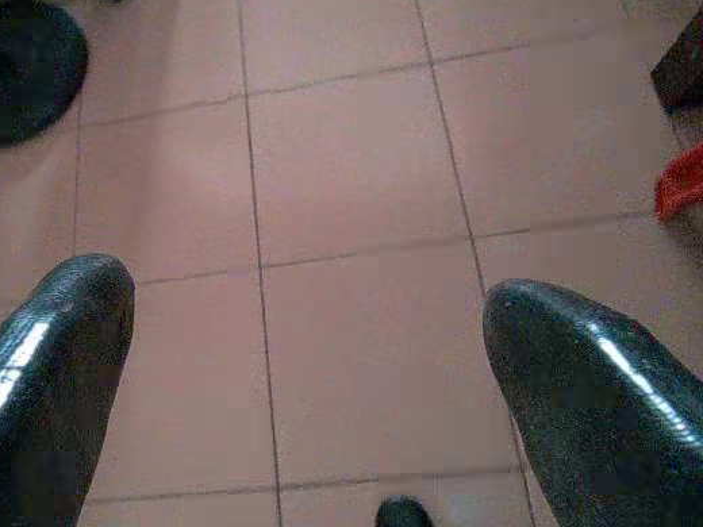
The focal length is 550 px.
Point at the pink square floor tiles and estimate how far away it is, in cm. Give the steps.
Position in the image: (350, 162)
Opposite edges: (256, 183), (445, 148)
Span in pixels = √((445 - 256)² + (183 - 148)²) = 192 px
Real span ≈ 28.6 cm
Distance = focal length · real span / span in pixels = 550 · 28.6 / 192 = 81.9 cm
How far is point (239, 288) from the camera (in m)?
0.797
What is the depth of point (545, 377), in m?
0.082
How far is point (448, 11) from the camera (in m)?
0.874
